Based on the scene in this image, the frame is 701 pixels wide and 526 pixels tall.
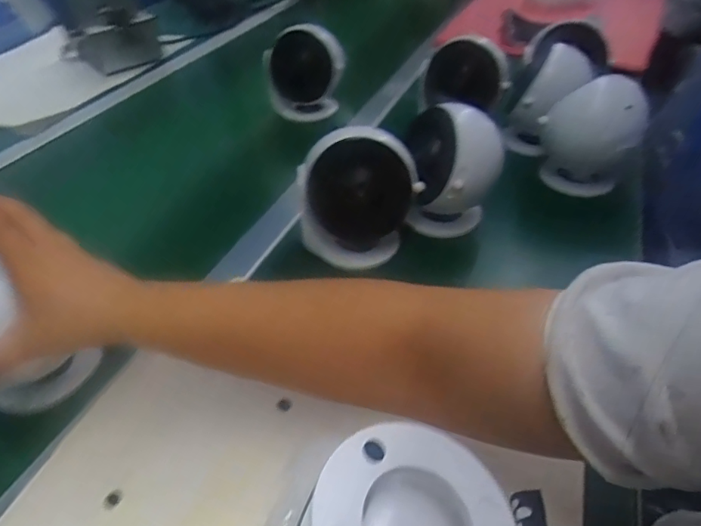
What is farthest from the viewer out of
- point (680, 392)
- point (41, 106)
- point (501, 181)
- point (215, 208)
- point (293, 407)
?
point (215, 208)

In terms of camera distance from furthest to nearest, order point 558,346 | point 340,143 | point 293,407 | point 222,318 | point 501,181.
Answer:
point 501,181, point 340,143, point 293,407, point 222,318, point 558,346

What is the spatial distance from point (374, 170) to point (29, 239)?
27.2 cm

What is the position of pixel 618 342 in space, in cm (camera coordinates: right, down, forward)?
(12.0, 3.6, 23.0)

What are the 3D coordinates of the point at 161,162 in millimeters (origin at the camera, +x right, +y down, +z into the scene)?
(-520, -275, 1407)

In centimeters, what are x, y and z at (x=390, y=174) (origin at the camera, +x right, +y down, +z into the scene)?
(3.6, -8.0, 46.1)

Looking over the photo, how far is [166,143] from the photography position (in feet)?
4.564

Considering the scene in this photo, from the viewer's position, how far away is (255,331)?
0.318 meters

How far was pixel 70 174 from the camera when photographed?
1.277 meters

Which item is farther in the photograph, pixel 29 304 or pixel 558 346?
pixel 29 304

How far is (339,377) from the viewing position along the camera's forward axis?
1.017ft

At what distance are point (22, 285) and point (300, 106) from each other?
55.0 cm

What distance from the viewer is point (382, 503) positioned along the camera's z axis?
227 mm

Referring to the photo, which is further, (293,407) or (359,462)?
(293,407)

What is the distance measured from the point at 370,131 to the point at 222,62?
121.8 cm

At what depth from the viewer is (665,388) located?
21.4 cm

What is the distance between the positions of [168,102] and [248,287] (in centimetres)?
117.3

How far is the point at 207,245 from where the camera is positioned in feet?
5.296

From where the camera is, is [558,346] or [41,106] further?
[41,106]

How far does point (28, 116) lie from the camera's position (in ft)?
3.331

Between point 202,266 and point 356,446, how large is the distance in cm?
147.5

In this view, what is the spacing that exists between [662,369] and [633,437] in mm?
34

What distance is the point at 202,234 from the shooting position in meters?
1.595
